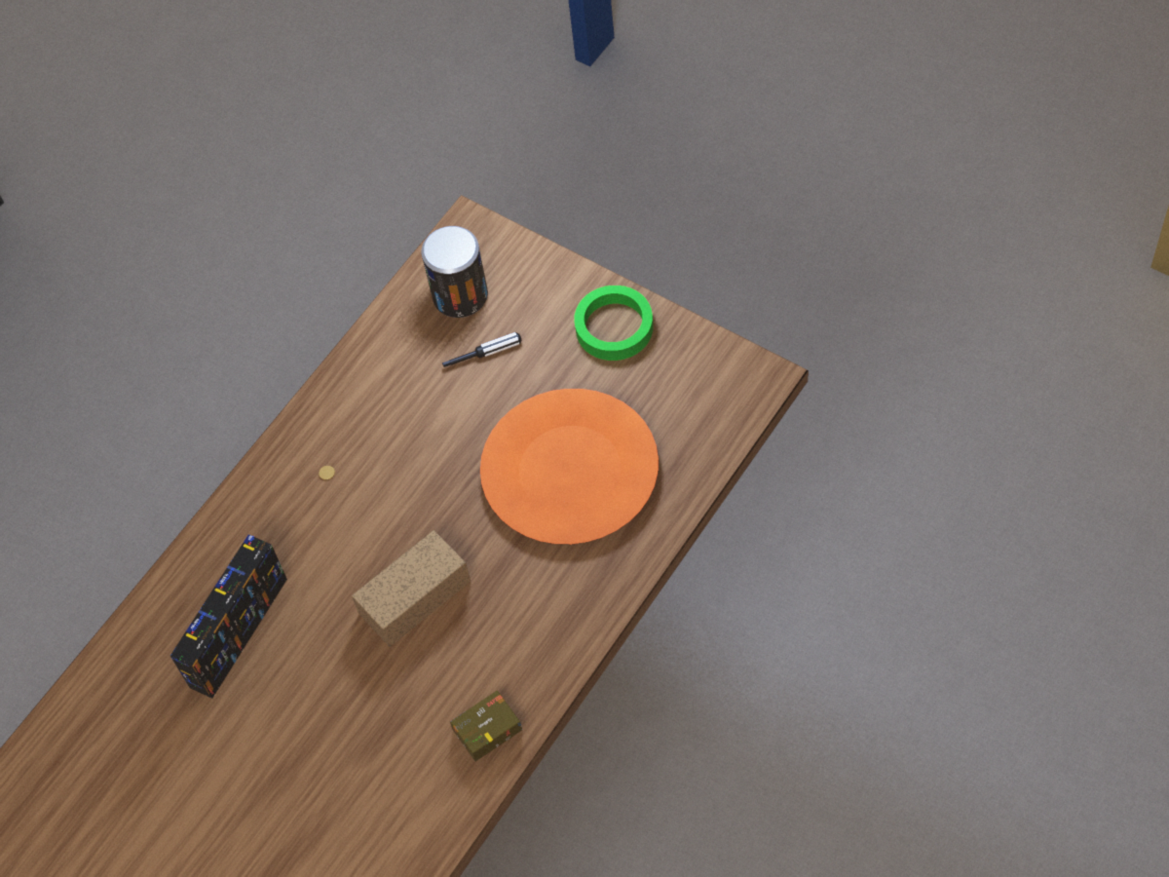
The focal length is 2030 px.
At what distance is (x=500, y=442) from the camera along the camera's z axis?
2.550m

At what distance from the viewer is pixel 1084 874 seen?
3191 mm

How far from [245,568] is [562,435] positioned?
17.25 inches

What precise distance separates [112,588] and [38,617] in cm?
13.7

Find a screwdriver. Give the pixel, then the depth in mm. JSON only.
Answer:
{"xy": [488, 348], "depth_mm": 2620}

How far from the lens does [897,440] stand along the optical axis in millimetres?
3610

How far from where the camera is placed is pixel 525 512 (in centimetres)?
250.1

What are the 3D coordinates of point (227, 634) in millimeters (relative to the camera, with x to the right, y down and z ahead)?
(-421, 231, 2388)

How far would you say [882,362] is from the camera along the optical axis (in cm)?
369.5

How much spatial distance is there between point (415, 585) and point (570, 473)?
254 millimetres

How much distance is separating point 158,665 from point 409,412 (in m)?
0.449

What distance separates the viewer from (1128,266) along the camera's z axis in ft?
12.333

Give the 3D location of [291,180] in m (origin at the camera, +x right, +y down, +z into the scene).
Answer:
(-0.579, -0.510, 4.009)

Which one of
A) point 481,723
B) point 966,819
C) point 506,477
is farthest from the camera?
point 966,819

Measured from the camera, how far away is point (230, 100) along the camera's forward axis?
13.532 feet

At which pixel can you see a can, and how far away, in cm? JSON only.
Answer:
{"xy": [455, 271], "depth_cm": 257.4}

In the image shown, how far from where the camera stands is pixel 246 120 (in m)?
4.095

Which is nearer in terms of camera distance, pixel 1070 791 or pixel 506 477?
pixel 506 477

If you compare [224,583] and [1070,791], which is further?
[1070,791]
